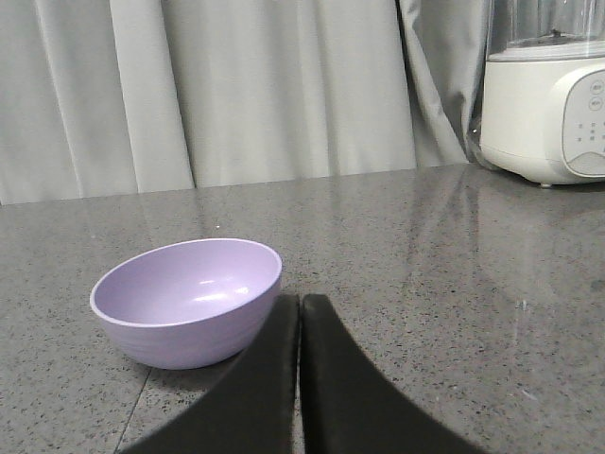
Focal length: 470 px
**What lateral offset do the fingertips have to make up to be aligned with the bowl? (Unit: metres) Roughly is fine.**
left: 0.09 m

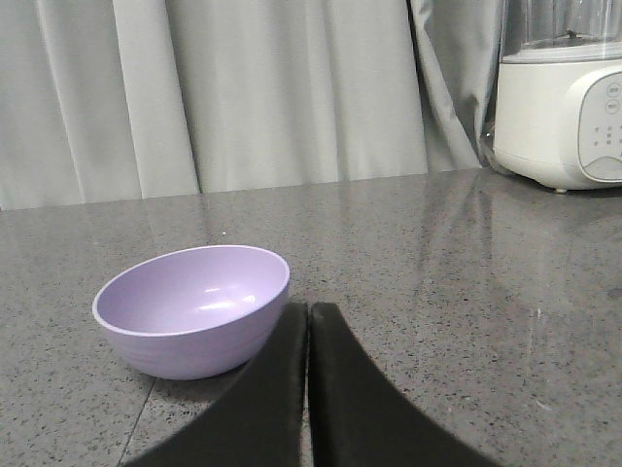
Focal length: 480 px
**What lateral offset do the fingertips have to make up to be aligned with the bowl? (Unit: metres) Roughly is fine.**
left: 0.09 m

